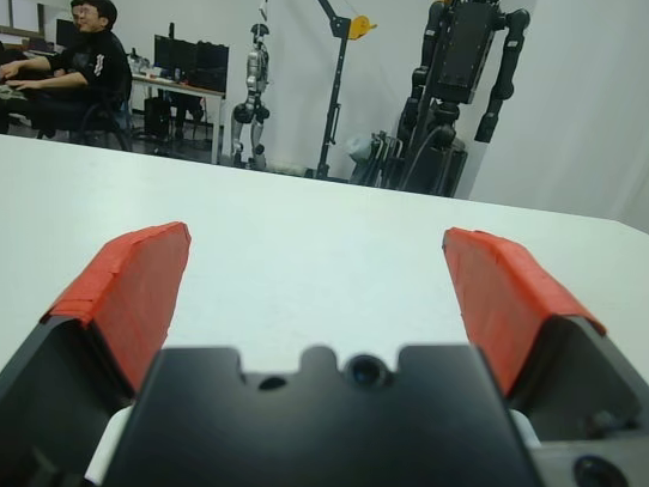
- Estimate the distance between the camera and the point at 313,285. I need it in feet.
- 1.1 feet.
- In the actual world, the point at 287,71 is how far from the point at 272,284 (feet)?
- 9.8 feet.
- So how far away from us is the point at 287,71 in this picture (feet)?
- 9.7 feet.
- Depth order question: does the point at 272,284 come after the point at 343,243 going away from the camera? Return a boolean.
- False
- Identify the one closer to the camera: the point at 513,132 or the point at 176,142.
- The point at 513,132.
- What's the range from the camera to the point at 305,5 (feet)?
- 9.2 feet.
